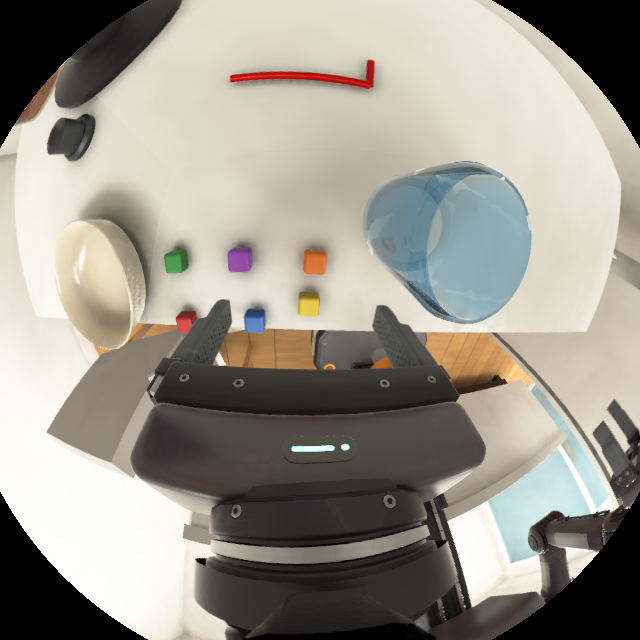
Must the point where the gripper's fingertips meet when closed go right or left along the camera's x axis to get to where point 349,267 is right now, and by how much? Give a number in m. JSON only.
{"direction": "right", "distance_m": 0.038}

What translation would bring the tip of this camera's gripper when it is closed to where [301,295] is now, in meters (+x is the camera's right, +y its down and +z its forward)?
(-0.003, -0.015, 0.017)

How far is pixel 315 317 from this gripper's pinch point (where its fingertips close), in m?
0.042

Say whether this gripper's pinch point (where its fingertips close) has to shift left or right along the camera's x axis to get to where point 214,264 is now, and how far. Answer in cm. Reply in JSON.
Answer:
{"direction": "left", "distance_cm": 7.9}

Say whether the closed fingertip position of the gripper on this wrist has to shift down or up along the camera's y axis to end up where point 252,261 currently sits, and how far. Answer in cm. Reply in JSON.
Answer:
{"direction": "up", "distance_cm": 4.4}

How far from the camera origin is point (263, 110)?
0.356 ft

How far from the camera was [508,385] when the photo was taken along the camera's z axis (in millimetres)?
1305

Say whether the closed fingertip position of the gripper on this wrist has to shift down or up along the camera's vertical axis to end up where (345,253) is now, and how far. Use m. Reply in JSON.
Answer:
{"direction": "up", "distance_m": 0.051}

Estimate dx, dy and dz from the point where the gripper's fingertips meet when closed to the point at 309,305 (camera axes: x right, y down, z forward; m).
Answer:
(0.004, -0.007, 0.017)

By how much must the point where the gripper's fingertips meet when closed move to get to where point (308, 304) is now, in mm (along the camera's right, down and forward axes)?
(3, -8, 16)

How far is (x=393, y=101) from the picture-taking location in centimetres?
10.8

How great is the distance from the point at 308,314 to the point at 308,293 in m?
0.018

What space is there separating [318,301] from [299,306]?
0.054 feet

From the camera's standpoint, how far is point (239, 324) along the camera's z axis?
201 millimetres

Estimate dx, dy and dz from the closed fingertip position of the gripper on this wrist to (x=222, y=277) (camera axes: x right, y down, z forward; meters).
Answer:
(-0.073, -0.032, 0.013)

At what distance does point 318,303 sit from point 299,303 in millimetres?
16

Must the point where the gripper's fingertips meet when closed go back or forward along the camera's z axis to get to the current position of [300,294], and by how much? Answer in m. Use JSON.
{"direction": "forward", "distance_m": 0.019}

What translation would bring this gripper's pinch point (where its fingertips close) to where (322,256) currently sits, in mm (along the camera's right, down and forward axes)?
(14, -43, -3)

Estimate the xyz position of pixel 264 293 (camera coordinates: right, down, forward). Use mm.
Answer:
(-49, -23, 188)

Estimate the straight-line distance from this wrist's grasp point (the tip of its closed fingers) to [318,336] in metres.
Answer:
0.686
